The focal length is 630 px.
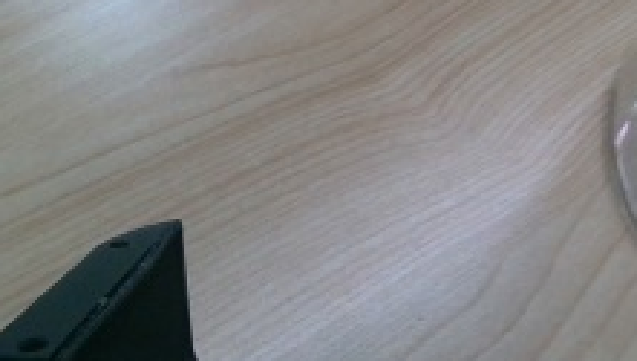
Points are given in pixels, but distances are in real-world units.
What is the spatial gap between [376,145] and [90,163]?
7.2 centimetres

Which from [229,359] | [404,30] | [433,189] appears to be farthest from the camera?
[404,30]

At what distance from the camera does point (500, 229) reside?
6.05 inches

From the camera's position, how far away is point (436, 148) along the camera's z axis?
16.6 centimetres

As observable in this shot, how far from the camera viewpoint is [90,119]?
0.169m

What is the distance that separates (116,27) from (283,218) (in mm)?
78

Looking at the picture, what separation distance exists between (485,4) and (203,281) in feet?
0.400

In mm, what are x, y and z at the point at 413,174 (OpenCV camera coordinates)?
(25, -1, 162)

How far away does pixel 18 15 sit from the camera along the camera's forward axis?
0.618ft

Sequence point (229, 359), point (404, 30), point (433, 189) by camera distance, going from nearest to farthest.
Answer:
point (229, 359)
point (433, 189)
point (404, 30)

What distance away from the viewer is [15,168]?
0.161 metres

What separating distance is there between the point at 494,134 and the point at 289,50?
6.3 cm

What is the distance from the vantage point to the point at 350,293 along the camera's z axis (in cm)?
14.4

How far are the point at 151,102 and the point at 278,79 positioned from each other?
34 millimetres

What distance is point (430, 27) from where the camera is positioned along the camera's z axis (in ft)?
0.622

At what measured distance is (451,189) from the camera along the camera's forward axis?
6.28 inches

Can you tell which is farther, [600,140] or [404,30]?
[404,30]

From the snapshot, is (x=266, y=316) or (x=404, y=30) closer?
(x=266, y=316)

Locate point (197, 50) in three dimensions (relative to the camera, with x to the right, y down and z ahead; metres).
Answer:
(-0.033, -0.036, 0.183)

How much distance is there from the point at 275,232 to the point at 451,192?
0.151 ft

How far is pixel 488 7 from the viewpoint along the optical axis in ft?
0.639

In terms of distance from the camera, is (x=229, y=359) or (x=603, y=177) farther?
(x=603, y=177)

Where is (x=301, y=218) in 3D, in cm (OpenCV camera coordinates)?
(-0.4, 0.9, 15.5)
